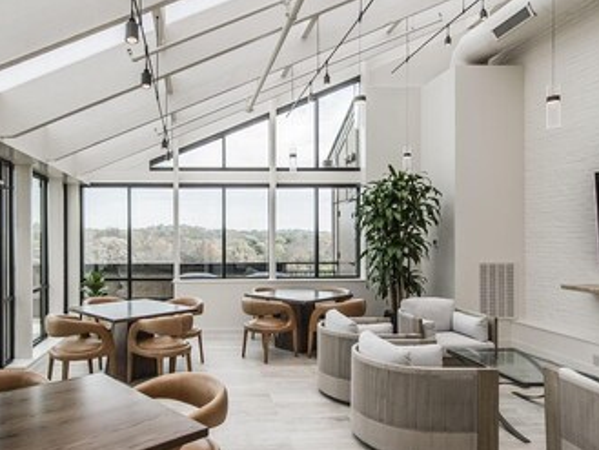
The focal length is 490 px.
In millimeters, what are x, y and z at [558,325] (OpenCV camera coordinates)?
(3033, 1226, 6564)

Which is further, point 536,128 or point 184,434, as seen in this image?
point 536,128

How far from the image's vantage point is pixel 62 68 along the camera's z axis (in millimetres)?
4162

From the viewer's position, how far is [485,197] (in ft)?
23.5

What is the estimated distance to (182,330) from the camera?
4673mm

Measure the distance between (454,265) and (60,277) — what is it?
574 cm

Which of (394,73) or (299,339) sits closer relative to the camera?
(299,339)

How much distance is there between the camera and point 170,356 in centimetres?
478

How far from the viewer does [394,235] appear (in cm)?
722

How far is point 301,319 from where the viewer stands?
6881 mm

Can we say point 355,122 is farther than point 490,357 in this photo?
Yes

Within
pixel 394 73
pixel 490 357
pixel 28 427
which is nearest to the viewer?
pixel 28 427

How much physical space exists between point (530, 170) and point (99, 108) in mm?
5592

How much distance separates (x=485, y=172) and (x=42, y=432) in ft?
21.3

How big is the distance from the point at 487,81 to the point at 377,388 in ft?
16.5

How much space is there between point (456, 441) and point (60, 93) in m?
4.22

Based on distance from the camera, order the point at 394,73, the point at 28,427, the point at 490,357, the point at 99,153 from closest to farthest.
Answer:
1. the point at 28,427
2. the point at 490,357
3. the point at 99,153
4. the point at 394,73

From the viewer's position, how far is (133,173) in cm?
836

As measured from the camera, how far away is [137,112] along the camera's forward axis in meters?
5.78

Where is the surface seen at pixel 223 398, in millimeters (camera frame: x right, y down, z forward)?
(-411, 901, 2508)

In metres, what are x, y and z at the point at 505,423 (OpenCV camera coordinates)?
(1.63, 1.64, 4.35)

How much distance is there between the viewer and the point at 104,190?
8.39 meters

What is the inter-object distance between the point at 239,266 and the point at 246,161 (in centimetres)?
191
